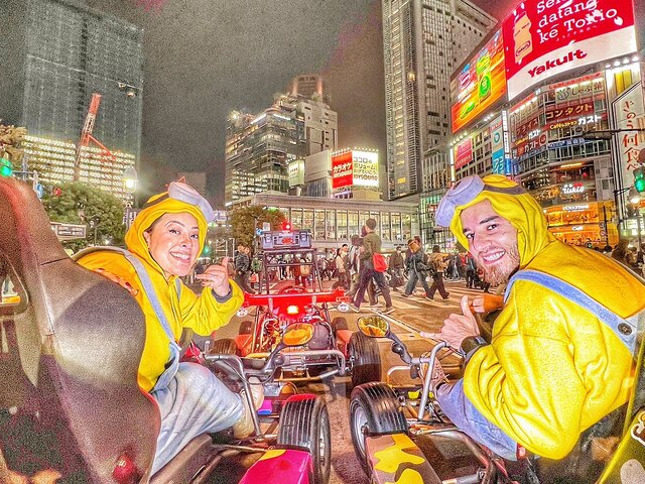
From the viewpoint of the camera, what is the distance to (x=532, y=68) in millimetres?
29873

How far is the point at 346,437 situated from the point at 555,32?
36622 mm

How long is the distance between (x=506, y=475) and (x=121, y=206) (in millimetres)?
36533

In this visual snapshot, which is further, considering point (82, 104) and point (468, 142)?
point (82, 104)

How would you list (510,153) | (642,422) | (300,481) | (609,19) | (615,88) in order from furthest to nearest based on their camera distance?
(510,153)
(615,88)
(609,19)
(300,481)
(642,422)

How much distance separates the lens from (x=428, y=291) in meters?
12.5

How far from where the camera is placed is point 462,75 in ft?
148

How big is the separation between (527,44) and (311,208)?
37609 mm

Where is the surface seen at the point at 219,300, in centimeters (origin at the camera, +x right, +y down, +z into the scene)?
(-78, 44, 247)

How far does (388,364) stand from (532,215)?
4.25m

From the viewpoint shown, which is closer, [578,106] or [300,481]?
[300,481]

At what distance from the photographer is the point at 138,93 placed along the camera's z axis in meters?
22.8

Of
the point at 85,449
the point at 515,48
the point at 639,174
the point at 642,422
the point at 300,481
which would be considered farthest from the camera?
the point at 515,48

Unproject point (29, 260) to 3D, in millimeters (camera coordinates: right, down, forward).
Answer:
(-746, 48, 810)

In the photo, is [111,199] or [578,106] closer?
[111,199]

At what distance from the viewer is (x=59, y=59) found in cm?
3524

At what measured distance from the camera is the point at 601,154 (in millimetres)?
44393

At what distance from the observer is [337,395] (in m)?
4.23

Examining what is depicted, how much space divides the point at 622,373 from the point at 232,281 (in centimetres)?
229

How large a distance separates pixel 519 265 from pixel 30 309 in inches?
74.0

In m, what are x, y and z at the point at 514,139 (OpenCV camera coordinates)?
(29.72, -15.90, 53.43)

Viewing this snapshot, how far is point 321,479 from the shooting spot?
7.07 ft

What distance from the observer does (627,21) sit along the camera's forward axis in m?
25.4
